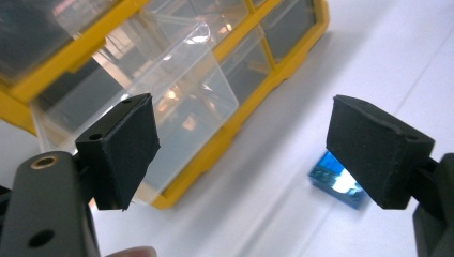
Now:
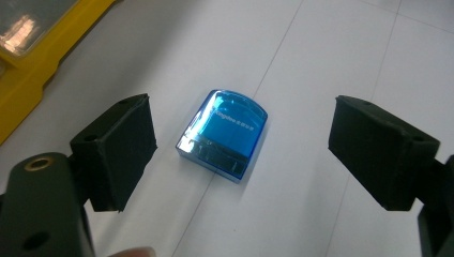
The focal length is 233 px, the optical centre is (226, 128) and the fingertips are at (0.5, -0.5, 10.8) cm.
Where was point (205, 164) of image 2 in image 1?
[329, 190]
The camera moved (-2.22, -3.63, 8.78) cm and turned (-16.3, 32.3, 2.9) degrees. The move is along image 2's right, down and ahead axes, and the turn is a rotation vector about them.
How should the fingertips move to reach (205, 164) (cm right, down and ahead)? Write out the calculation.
In image 1: (329, 190)
Lens distortion: small
With the camera's turn undone = (329, 190) rotated by (16.3, -32.3, -2.9) degrees = (191, 117)
Shift in y = 117 - 164 = -47 px
Pixels from centre = 117 - 128 = -11 px
Depth = (focal length × move down - pixels from centre × move ahead) / shift = (233 × (-3.63) - (-11) × 8.78) / (-47) = (-845.79 - (-96.58)) / (-47) = -749.21 / (-47) = 15.9 cm
Right of the camera = (x - centre x) × depth / focal length = (205 - 226) × 15.9 / 233 = -1.4 cm
Down from the camera = (y - centre y) × depth / focal length = (164 - 128) × 15.9 / 233 = 2.5 cm
From the fingertips = (right, down, depth) - fingertips = (-1.4, 2.5, 15.9) - (0.5, -0.5, 10.8) = (-1.9, 3.0, 5.1) cm
Between the fingers? no
